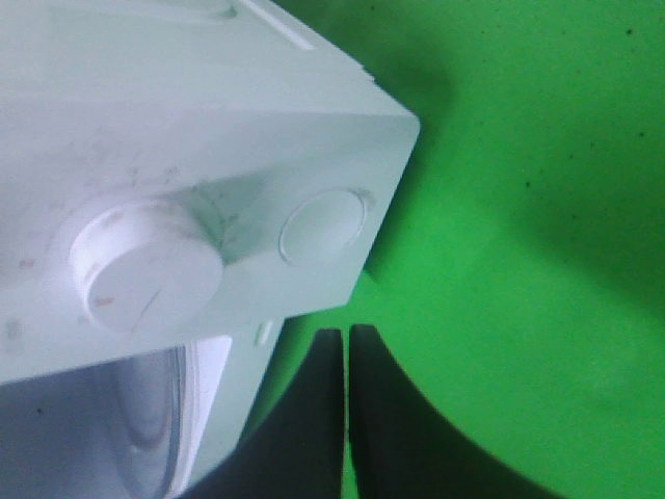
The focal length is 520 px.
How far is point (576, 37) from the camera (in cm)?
14.5
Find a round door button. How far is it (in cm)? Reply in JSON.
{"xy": [323, 222], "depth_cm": 17.9}
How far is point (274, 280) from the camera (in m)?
0.186
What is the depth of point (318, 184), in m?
0.166
